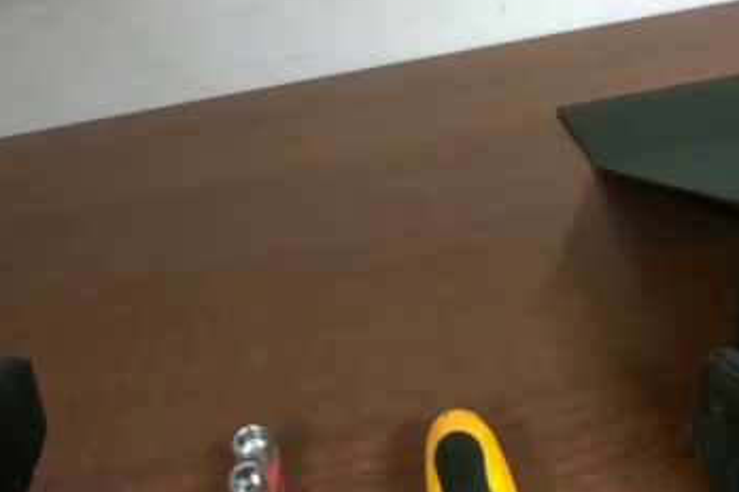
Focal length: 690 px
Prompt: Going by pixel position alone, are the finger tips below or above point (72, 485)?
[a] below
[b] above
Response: b

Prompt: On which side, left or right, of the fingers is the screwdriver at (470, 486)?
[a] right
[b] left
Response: a

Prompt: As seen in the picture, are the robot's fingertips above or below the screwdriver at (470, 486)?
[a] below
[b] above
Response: b

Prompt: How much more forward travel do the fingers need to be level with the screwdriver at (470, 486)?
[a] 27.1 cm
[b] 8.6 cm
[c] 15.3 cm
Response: b

